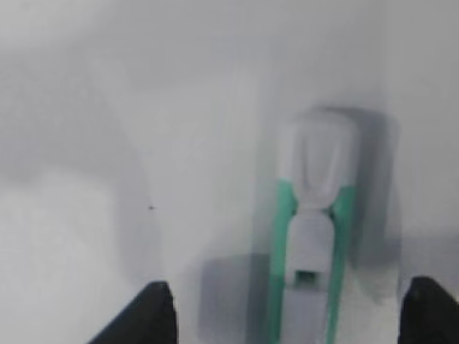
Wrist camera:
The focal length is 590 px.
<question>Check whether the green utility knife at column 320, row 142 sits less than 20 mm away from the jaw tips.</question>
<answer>no</answer>
